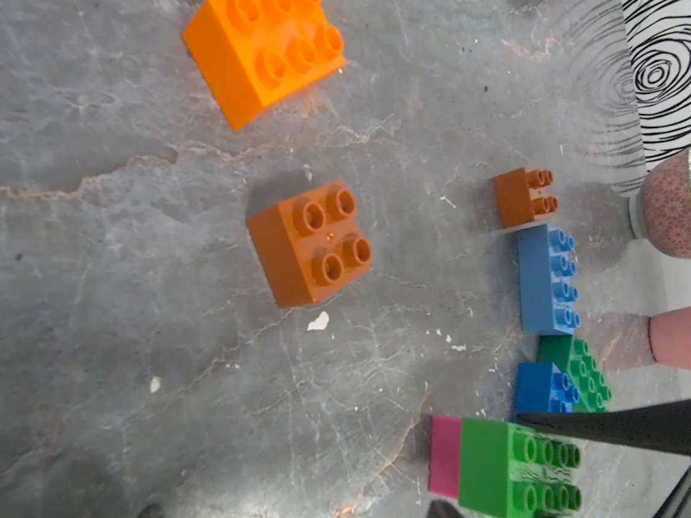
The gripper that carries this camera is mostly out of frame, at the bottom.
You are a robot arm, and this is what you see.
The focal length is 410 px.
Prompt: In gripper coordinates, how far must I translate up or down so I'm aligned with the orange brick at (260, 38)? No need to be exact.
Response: up: 9 centimetres

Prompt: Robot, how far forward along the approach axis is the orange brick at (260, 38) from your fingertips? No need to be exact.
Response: 8 centimetres

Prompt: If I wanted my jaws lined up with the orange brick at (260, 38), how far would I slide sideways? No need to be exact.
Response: left: 1 centimetre

